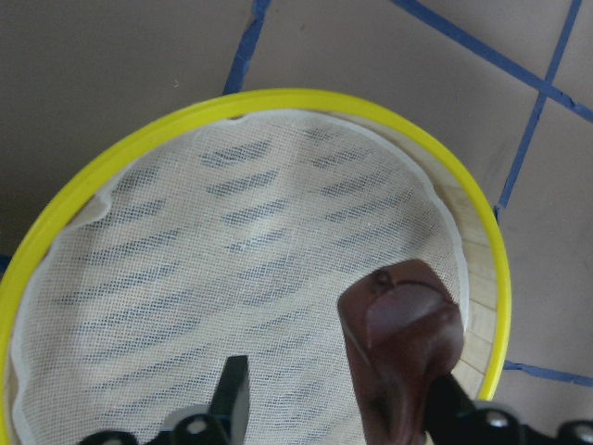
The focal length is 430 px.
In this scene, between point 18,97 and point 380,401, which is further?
point 18,97

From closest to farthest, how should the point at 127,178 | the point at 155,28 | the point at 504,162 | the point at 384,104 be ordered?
1. the point at 127,178
2. the point at 155,28
3. the point at 384,104
4. the point at 504,162

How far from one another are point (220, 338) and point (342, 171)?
9.6 cm

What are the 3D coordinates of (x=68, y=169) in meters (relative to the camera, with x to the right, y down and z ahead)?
(-0.129, -0.031, 0.240)

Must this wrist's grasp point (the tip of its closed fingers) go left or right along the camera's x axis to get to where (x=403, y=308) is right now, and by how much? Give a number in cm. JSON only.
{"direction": "right", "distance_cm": 2.1}

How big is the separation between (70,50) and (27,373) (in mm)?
167

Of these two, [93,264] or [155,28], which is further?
[155,28]

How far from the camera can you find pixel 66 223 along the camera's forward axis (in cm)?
13.9

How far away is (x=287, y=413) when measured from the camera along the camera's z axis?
21.7 centimetres

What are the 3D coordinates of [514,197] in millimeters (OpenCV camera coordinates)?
(183, -22, 365)

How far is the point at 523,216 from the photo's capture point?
0.373 meters

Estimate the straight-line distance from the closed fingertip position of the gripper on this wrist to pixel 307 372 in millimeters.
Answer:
60

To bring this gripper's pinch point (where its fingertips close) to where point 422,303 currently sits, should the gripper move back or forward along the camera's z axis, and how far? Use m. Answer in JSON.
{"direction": "back", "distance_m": 0.022}

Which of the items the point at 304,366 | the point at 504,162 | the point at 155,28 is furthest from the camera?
the point at 504,162

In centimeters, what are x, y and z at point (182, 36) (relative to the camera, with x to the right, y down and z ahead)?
(-6.8, -10.9, 24.9)

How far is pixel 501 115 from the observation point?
1.132 feet

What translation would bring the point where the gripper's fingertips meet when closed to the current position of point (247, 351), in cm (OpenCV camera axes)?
(-3.7, 0.3, 4.3)

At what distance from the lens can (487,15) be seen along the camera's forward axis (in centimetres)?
32.3

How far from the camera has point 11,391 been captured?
0.488ft

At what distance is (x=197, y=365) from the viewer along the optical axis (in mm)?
196

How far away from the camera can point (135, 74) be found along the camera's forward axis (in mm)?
244

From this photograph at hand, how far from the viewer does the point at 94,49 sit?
23.5 cm

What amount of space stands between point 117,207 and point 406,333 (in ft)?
0.385

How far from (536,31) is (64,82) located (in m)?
0.344

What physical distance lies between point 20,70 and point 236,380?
20.2 cm

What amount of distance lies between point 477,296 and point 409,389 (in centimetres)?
10.2

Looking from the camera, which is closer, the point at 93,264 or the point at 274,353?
the point at 93,264
